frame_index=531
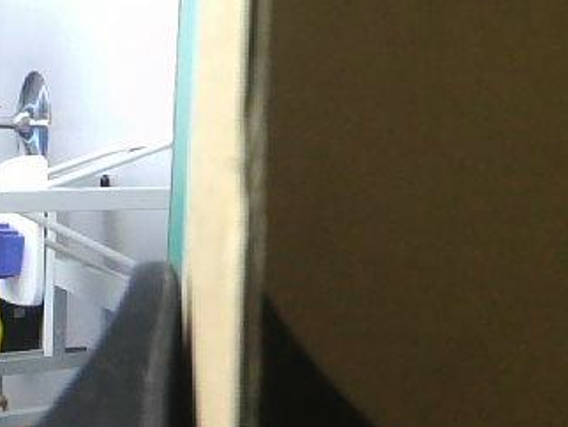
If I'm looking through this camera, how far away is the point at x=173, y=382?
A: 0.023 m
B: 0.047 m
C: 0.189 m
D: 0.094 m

D

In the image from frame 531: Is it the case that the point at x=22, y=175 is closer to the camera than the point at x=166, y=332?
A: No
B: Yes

A

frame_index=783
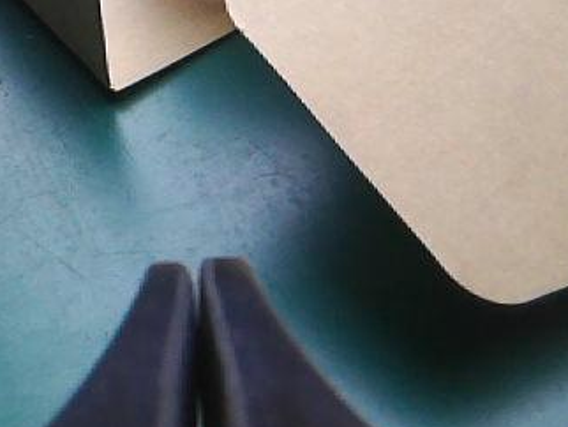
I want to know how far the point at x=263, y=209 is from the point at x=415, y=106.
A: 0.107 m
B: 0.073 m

B

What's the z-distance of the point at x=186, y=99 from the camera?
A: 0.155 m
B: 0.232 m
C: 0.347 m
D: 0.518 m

C

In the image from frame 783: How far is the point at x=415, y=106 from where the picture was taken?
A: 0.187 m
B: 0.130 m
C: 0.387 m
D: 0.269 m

D

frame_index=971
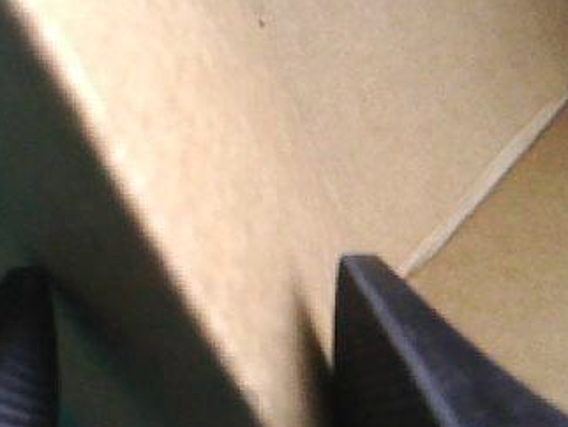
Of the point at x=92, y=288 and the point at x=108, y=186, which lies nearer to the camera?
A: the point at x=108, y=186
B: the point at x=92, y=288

A

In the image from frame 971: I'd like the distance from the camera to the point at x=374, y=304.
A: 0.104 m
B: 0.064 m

A

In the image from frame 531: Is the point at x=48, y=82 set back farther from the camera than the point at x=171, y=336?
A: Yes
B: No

A

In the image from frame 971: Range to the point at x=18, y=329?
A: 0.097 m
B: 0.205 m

A

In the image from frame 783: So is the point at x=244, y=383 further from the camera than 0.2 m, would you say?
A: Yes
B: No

B

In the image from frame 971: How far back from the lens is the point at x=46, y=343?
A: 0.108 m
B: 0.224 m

A

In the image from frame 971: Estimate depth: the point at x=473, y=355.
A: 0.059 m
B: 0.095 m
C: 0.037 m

B

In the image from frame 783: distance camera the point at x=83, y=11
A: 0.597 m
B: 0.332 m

B

